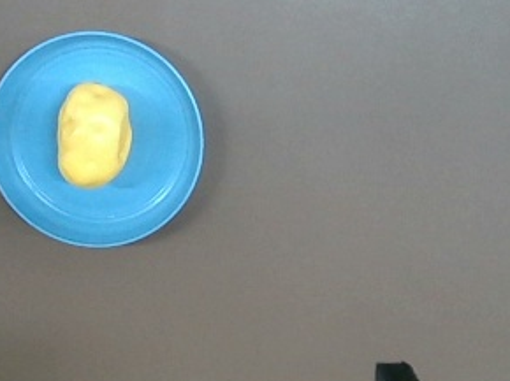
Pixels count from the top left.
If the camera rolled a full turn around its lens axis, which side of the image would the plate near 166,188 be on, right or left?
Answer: left
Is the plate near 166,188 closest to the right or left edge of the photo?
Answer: left
